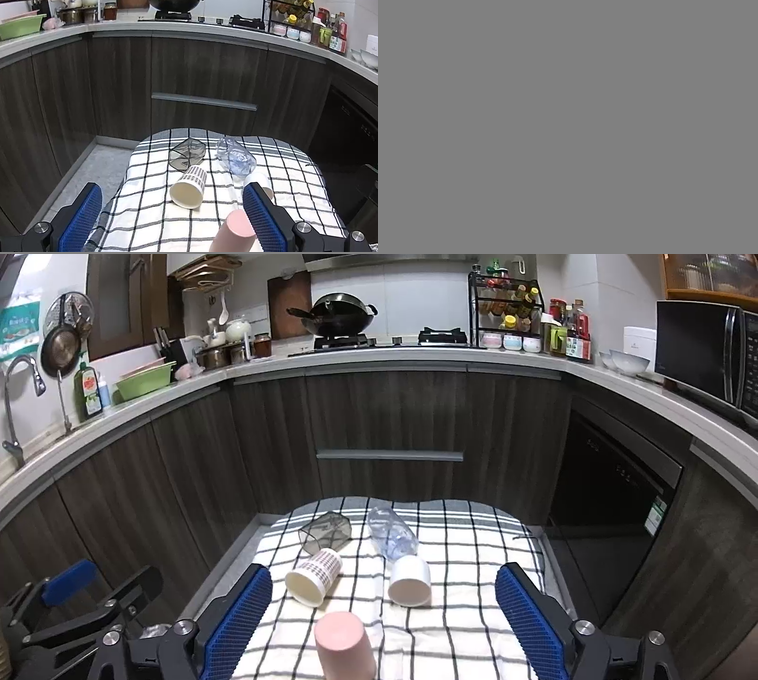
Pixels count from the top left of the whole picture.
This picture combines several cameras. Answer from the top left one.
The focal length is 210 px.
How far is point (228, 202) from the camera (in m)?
0.463
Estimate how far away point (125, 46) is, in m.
1.046
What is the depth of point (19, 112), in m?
0.656
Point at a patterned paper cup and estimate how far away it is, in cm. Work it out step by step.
Pixel: (189, 186)
Edges: (180, 177), (203, 199)
Size in the image = sqrt((203 - 180)^2 + (199 - 177)^2) = 32 px
Actual size ≈ 6.7 cm
Depth = focal length * actual size / size in the image = 210 * 6.7 / 32 = 44.0 cm
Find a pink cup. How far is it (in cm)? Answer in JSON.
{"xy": [231, 241], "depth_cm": 28.4}
